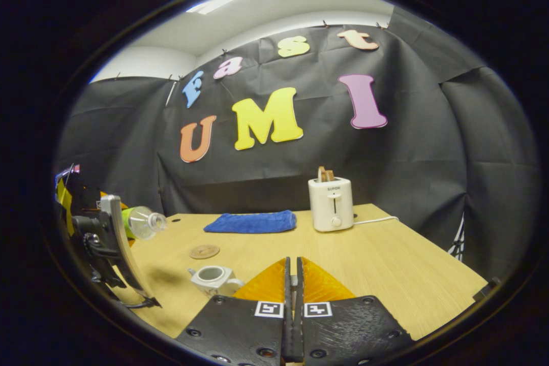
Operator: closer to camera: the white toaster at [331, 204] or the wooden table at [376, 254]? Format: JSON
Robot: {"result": "wooden table"}
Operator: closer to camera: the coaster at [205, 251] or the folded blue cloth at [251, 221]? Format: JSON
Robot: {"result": "coaster"}
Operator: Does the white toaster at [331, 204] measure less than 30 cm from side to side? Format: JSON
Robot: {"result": true}
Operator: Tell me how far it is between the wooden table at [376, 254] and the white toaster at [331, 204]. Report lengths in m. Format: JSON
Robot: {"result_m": 0.209}
